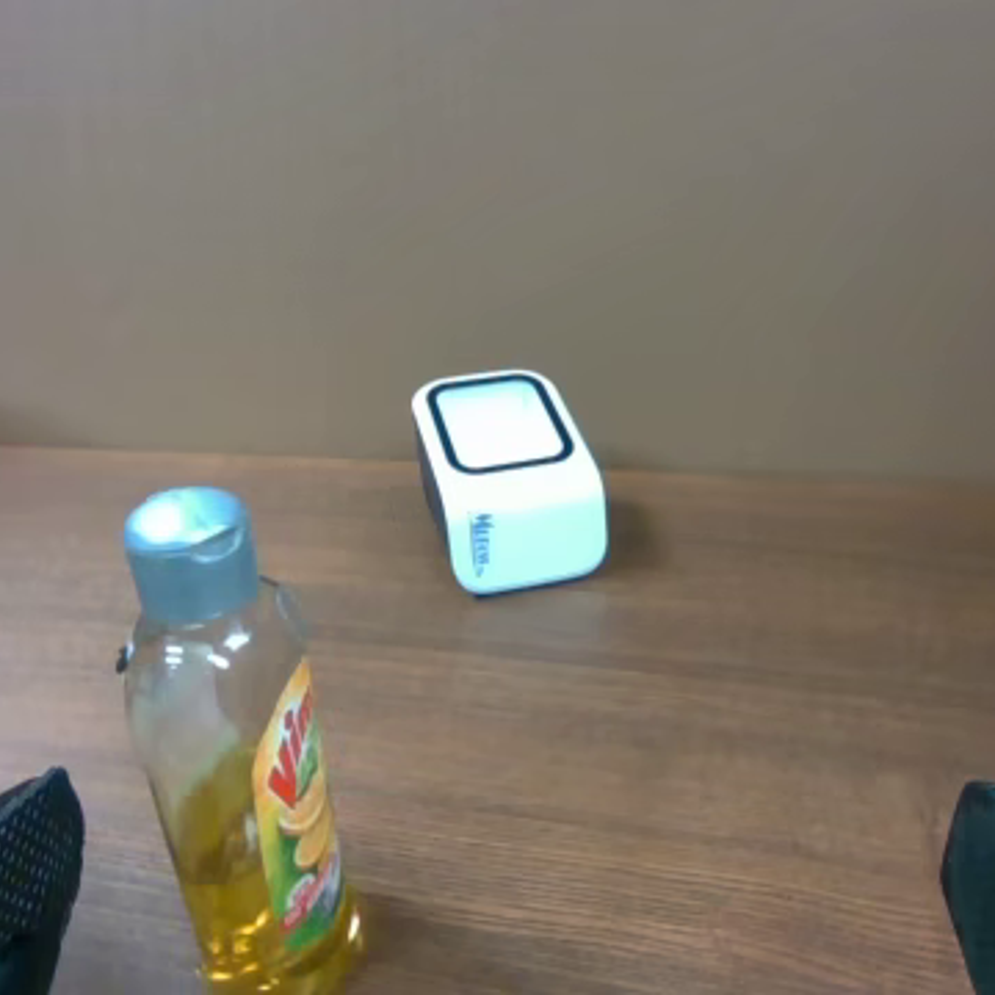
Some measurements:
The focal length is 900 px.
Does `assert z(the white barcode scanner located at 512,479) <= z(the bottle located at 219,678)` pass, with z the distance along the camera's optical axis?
no
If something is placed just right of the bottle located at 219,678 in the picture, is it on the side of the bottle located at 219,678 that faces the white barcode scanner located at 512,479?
yes
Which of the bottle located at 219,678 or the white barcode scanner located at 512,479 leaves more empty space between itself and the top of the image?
the bottle
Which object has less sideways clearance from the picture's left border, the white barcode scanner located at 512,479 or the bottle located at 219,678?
the bottle
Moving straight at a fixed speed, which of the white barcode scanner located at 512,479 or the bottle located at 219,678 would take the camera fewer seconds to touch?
the bottle
